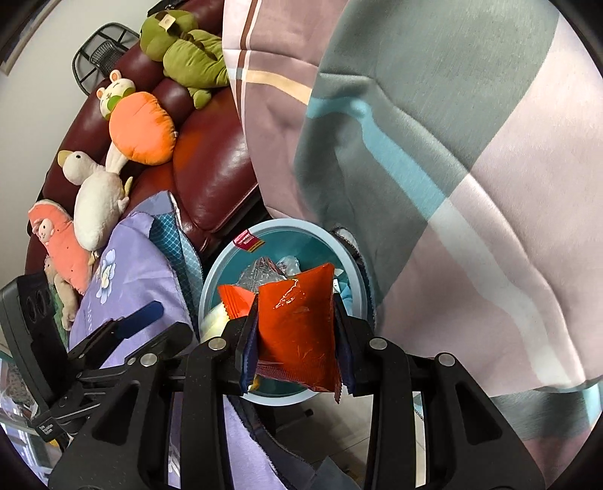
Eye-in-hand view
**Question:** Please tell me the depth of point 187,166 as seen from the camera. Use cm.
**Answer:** roughly 54.2 cm

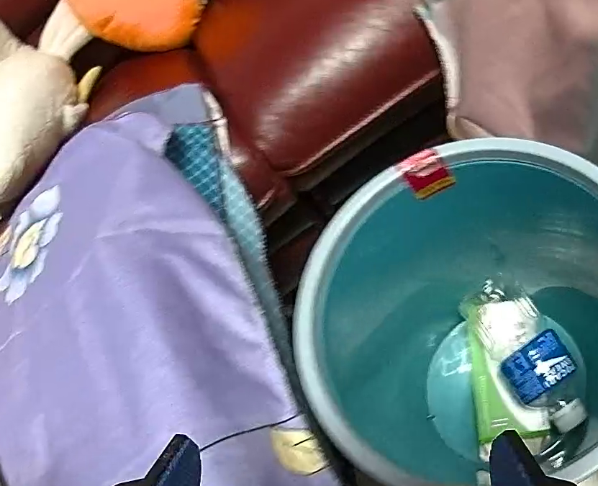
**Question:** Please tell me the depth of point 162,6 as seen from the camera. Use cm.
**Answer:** roughly 66.9 cm

